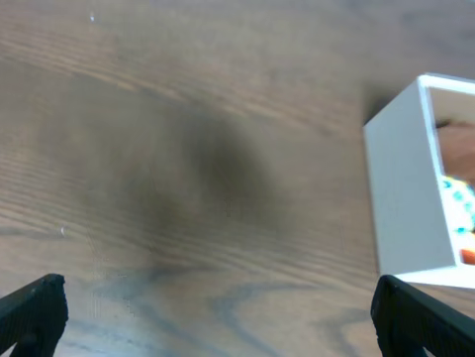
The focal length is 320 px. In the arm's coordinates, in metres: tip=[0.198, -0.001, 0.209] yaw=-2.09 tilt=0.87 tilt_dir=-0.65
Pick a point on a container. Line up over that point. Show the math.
Container: at (401, 188)
Where the gripper would land: (176, 308)
Error right in the image ≈ 0.210 m
Error up in the image ≈ 0.108 m
Image right, in the arm's axes = (cos(yaw), sin(yaw)) = (cos(-2.09), sin(-2.09)) = (-0.496, -0.868)
Image up, in the arm's axes = (-sin(yaw), cos(yaw)) = (0.868, -0.496)
Move = error right * image right + error up * image up = 0.210 * (-0.496, -0.868) + 0.108 * (0.868, -0.496) = (-0.010, -0.236) m
Target = tip + move = (0.198, -0.001) + (-0.010, -0.236) = (0.188, -0.237) m
Length of the move = sqrt((-0.010)^2 + (-0.236)^2) = 0.236 m
Already lined up (within 0.02 m)? 0.236 >= 0.02, so no
